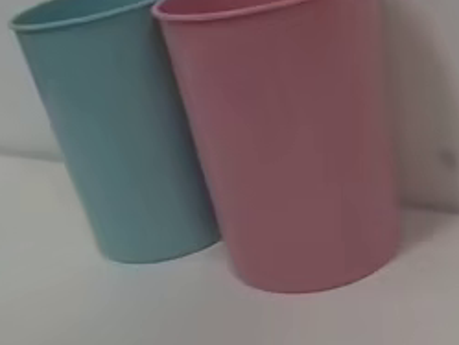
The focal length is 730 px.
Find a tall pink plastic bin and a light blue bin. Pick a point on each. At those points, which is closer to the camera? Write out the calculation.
Tall pink plastic bin: at (284, 100), depth ~ 49.0 cm
Light blue bin: at (105, 80), depth ~ 57.1 cm
Depths: 49.0 < 57.1
Closer to the camera: tall pink plastic bin
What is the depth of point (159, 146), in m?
0.607
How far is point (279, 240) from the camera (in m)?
0.551
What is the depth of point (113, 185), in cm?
62.3
